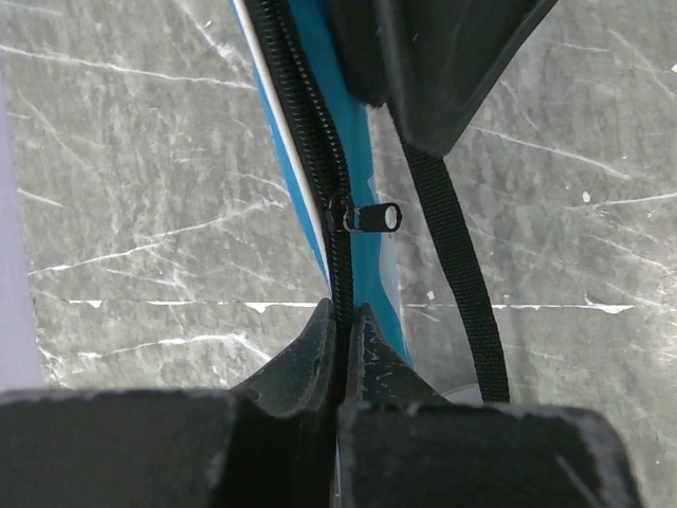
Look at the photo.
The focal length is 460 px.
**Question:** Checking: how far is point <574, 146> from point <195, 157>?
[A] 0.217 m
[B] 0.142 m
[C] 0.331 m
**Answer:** [C]

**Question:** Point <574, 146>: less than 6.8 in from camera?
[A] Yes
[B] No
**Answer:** [B]

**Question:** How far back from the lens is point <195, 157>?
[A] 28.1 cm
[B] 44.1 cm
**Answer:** [B]

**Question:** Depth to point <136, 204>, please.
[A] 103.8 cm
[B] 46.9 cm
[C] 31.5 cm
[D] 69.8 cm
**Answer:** [B]

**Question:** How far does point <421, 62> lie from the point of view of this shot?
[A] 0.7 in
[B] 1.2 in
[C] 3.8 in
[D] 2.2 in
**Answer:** [C]

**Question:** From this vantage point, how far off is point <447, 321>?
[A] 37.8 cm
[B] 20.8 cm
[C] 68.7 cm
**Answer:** [A]

